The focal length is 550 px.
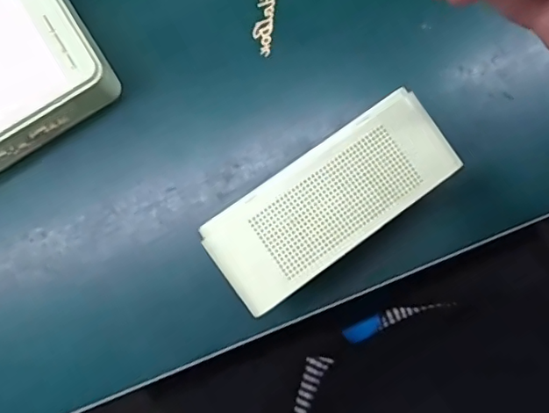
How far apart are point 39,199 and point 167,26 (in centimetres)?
15.5

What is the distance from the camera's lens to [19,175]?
1.309 ft

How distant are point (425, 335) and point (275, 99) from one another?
27.7 centimetres

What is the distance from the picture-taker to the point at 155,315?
1.313ft

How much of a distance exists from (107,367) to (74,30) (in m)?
0.228

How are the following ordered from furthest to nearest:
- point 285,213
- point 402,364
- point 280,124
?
1. point 402,364
2. point 280,124
3. point 285,213

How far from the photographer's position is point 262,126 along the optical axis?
0.392 meters

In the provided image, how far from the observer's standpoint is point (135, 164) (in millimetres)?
392

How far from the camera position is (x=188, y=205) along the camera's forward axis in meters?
0.392

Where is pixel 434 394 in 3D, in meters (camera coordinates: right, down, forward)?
(0.144, 0.164, 0.515)

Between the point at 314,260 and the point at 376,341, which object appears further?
the point at 376,341

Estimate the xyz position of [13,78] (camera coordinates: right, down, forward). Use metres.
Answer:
(-0.167, -0.083, 0.346)

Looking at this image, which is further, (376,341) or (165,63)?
(376,341)

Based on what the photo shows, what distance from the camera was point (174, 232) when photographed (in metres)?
0.394

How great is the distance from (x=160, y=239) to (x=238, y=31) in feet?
0.531

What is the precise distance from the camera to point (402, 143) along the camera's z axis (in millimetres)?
287

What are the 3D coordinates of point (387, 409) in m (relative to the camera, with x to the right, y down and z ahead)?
(0.102, 0.179, 0.520)

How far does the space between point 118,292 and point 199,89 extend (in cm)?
15.4

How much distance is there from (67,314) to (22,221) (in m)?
0.072

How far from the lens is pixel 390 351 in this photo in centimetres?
53.2

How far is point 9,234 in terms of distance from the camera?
0.397 m

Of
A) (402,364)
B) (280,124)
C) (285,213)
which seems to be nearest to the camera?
(285,213)
